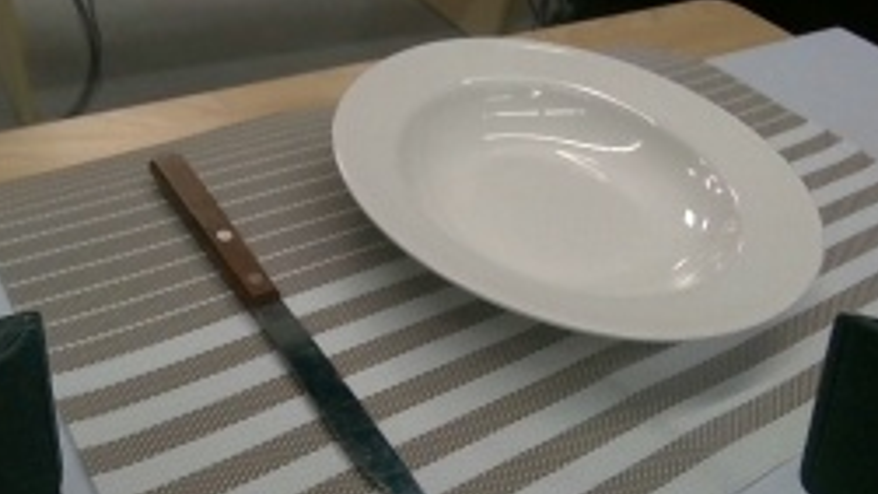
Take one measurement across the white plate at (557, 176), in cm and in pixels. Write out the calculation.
Real size: about 20.8 cm
Opposite edges: (344, 101), (812, 277)
Size in pixels = sqrt((812 - 344)^2 + (277 - 101)^2) = 500 px
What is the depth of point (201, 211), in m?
0.319
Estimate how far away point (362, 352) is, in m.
0.288
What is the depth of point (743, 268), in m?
0.307
